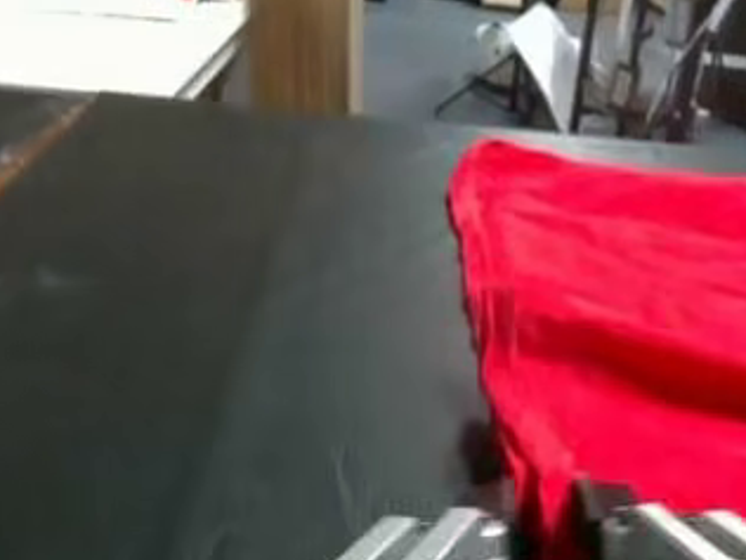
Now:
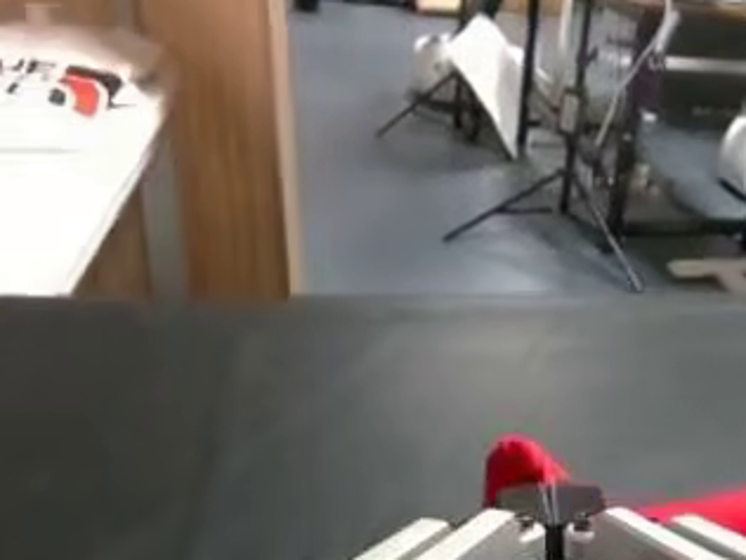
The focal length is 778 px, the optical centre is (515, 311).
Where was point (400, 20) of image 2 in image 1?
[464, 11]
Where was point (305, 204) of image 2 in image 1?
hidden
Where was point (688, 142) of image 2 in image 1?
[741, 137]
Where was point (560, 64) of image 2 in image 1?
[617, 53]
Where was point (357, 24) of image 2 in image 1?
[422, 13]
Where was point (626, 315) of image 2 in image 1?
[650, 153]
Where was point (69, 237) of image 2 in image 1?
[169, 75]
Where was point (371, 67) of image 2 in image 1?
[433, 51]
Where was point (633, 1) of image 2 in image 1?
out of view
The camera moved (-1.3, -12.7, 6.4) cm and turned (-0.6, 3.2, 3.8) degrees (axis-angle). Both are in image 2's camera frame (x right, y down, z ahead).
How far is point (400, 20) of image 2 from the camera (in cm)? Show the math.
In image 1: (464, 11)
Lens distortion: small
Without the rotation = (464, 11) rotated by (0.6, -3.2, -3.8) degrees = (400, 5)
Disparity in y = 5 − 20 = -15 px
Pixels from centre = 5 − 311 = -306 px
Depth = (focal length × move down − pixels from centre × move ahead) ÷ disparity = (778 × (-12.7) − (-306) × 6.4) ÷ (-15) = (-9880.6 − (-1958.4)) ÷ (-15) = -7922.2 ÷ (-15) = 528.1 cm
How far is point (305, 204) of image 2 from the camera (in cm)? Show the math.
In image 1: hidden, so can't triangulate
Depth ≈ 256.3 cm
